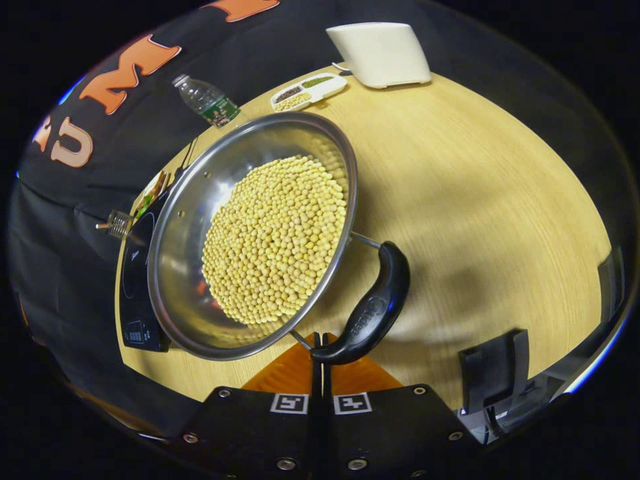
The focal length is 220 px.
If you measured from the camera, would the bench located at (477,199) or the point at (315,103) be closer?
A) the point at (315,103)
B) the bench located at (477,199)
B) the bench located at (477,199)
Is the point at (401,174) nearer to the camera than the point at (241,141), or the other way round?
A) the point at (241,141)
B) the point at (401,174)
B) the point at (401,174)
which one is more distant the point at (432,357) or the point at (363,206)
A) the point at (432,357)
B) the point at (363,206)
B) the point at (363,206)
